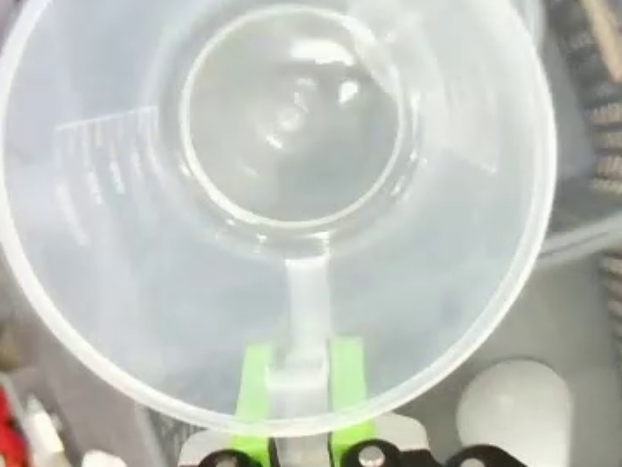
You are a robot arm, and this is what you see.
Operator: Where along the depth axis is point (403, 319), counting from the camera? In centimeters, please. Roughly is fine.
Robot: It's 13 cm away.
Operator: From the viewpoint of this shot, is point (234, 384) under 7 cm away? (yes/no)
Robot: no
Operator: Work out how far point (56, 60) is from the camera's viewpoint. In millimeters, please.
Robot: Around 108 mm.
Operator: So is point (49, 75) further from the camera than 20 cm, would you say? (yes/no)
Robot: no
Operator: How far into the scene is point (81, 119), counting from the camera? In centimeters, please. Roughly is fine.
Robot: Roughly 13 cm from the viewpoint.
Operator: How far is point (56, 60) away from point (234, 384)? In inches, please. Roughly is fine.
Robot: Roughly 3 in.
